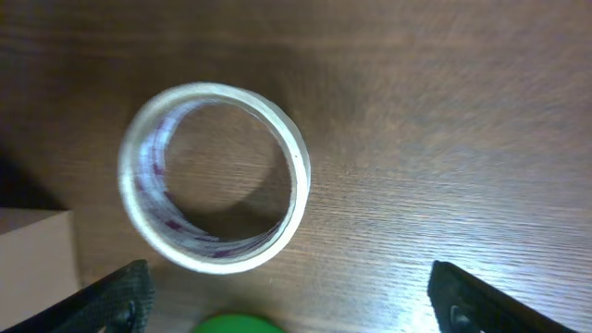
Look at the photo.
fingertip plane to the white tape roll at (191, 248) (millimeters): 54
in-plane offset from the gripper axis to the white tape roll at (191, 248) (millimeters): 54 to the left, then 35 down
